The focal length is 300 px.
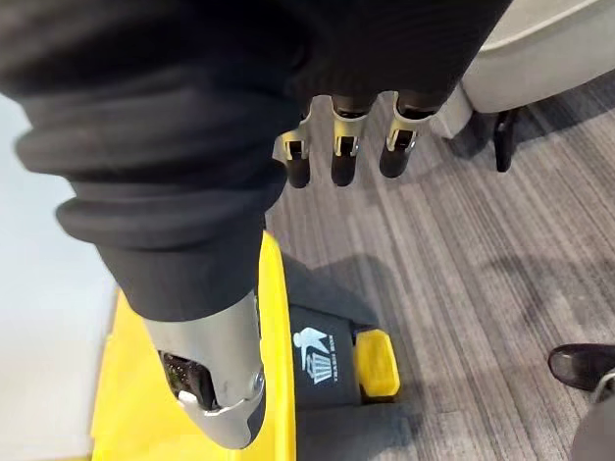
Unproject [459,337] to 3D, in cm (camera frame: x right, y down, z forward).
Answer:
(29.3, 20.7, 56.9)

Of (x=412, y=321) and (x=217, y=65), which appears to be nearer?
(x=217, y=65)

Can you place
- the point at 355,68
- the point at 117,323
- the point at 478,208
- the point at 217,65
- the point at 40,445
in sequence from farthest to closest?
the point at 478,208, the point at 117,323, the point at 40,445, the point at 355,68, the point at 217,65

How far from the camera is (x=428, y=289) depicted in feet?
2.073

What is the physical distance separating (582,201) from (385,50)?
0.693 meters

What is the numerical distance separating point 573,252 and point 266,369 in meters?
0.584

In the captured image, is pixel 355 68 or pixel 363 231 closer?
pixel 355 68

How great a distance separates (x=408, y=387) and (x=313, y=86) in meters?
0.640

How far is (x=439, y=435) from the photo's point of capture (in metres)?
0.525

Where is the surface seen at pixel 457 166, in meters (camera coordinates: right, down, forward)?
(0.350, -0.150, 0.705)

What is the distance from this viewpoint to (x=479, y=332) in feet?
1.829

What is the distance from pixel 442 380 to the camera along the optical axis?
1.822 feet

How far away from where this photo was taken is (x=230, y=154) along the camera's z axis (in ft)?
0.164

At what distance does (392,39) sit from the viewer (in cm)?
6.9

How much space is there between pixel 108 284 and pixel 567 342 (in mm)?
803

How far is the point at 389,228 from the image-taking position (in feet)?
2.417

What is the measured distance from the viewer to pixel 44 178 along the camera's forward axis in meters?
0.523

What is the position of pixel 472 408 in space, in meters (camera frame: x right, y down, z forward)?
(0.292, 0.316, 0.519)

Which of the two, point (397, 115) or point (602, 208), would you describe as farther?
point (602, 208)

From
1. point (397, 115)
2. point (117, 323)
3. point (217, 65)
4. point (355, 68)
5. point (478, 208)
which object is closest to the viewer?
point (217, 65)

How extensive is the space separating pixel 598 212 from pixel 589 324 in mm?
203

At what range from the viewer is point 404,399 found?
576 millimetres

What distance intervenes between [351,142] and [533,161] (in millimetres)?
650
